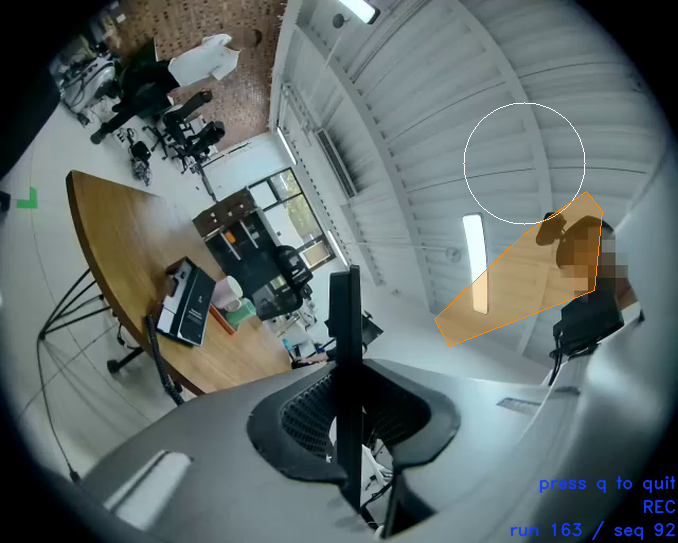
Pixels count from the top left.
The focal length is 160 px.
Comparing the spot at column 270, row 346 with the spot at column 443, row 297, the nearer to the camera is the spot at column 270, row 346.
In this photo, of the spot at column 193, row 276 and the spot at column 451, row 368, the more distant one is the spot at column 451, row 368.
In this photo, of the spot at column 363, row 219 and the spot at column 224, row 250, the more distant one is the spot at column 363, row 219.
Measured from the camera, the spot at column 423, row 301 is 2.9 metres away.
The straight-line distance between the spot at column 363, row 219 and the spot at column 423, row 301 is 2.1 metres.
